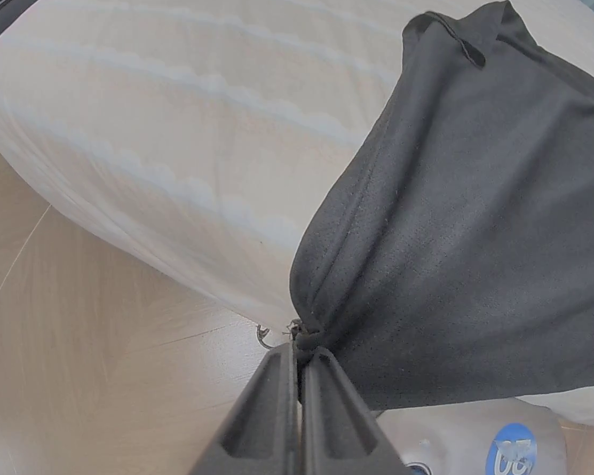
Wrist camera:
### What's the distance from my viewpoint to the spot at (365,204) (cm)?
14.0 centimetres.

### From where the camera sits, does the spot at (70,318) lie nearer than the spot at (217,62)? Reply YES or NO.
NO.

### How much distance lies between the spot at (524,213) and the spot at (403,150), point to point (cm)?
9.5 centimetres.

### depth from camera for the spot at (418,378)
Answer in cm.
14.0 centimetres.

